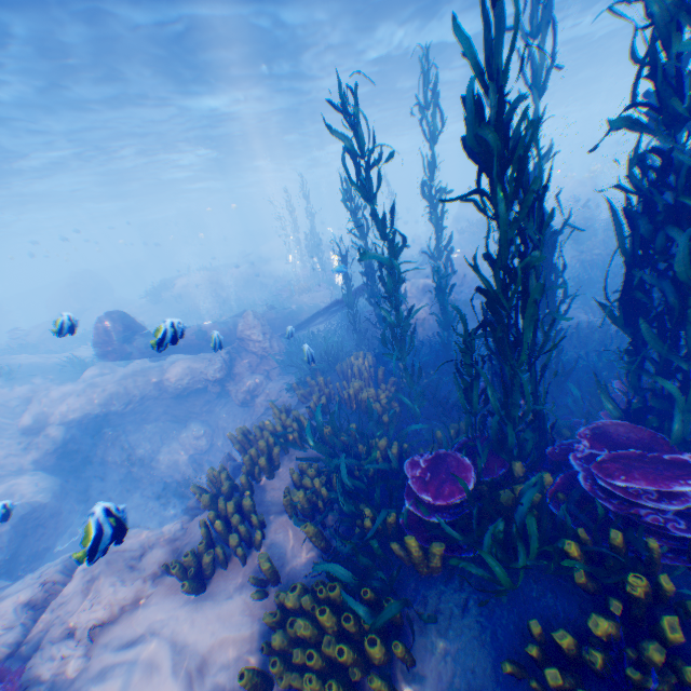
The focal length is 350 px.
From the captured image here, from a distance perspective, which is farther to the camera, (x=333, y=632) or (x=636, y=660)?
(x=333, y=632)

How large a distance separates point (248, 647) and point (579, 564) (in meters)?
4.13

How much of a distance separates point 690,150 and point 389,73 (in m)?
21.5

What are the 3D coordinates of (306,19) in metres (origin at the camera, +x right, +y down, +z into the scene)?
(-1.60, -13.20, 14.01)

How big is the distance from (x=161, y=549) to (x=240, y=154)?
35375mm

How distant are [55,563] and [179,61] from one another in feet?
60.5

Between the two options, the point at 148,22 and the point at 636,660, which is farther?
the point at 148,22

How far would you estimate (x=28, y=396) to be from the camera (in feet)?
51.2

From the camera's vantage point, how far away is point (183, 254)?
52.0 meters

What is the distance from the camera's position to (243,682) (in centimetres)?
371

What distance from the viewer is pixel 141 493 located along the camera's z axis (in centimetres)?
1465

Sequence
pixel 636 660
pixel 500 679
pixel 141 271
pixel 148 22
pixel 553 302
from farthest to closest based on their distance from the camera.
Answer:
pixel 141 271, pixel 148 22, pixel 553 302, pixel 500 679, pixel 636 660

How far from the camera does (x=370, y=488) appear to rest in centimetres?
605

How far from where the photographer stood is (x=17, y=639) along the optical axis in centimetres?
545

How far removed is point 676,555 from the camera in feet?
11.5

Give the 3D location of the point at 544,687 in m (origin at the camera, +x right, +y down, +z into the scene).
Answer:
(1.85, 3.17, 3.21)

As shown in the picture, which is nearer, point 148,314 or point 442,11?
point 442,11

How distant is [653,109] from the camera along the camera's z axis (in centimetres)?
382

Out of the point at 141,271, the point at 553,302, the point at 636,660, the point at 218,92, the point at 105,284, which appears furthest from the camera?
the point at 141,271

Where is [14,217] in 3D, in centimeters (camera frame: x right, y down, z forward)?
(-3592, -1389, 3750)

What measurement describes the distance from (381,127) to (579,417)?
121ft

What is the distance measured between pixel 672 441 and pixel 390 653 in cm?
418

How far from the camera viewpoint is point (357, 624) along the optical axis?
3.82 m
